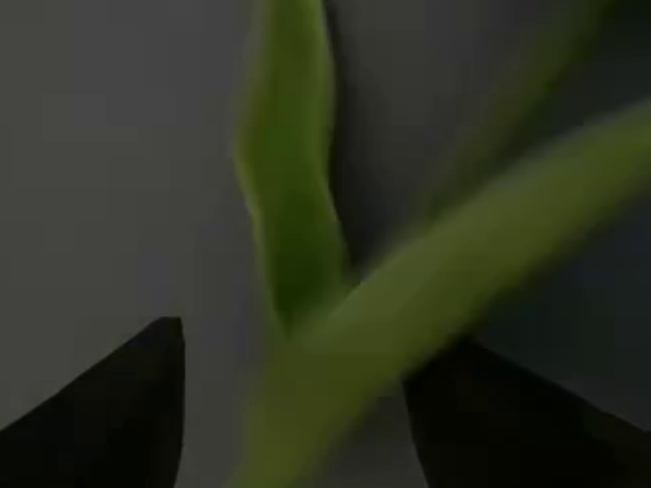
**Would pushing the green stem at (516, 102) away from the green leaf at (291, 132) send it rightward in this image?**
yes

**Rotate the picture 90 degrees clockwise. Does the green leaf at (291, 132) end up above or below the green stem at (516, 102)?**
above

